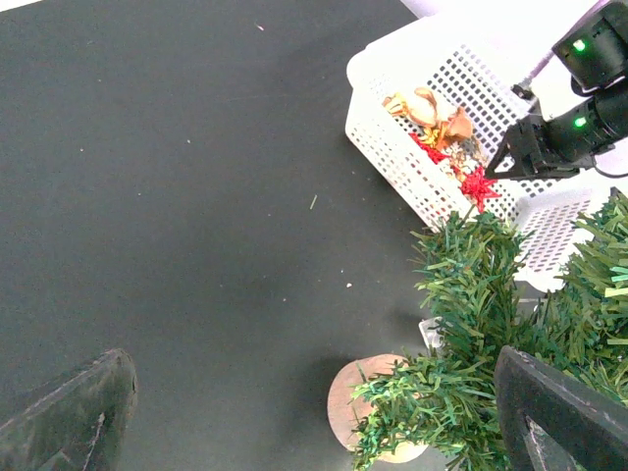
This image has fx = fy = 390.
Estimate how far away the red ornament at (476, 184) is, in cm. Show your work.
True size ≈ 4.6 cm
Endpoints: (467, 174), (489, 197)
Size in pixels = sqrt((489 - 467)^2 + (197 - 174)^2) = 32 px
Distance from the camera = focal length * true size / size in pixels = 390 * 4.6 / 32 = 56.1 cm
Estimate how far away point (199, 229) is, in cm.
39.9
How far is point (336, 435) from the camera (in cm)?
36.9
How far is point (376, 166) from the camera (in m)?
0.508
